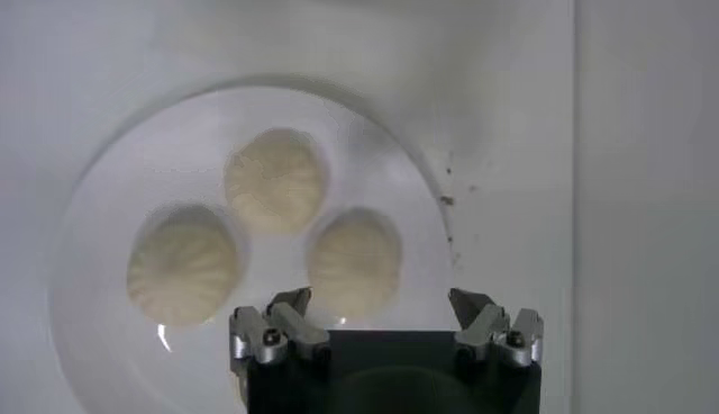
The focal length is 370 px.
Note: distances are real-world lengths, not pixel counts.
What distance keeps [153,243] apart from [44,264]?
82 mm

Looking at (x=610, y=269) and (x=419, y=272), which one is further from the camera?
(x=610, y=269)

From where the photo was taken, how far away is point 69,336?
0.279 m

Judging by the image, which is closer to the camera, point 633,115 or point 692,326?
point 692,326

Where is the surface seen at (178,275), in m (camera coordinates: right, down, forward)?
(-0.148, 0.053, 0.291)

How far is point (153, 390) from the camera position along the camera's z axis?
286mm

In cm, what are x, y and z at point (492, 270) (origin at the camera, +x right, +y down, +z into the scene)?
(12.4, 6.0, 35.3)

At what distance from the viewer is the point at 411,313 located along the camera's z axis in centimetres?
32.6

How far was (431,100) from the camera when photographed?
34.6 centimetres

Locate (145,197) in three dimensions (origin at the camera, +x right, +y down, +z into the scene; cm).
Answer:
(-16.9, -0.9, 28.4)

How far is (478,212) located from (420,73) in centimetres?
14.1

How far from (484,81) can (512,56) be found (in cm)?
4.2

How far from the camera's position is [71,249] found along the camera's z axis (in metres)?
0.274

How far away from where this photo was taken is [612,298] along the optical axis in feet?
1.196

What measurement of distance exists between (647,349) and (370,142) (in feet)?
1.026

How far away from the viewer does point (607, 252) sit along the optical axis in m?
0.371

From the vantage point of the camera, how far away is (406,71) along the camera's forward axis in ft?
1.119

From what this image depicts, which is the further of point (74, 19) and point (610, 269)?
point (610, 269)

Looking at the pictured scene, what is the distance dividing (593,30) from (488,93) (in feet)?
0.481

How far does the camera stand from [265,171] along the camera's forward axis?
30.4 centimetres

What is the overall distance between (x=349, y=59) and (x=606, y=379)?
0.404 meters
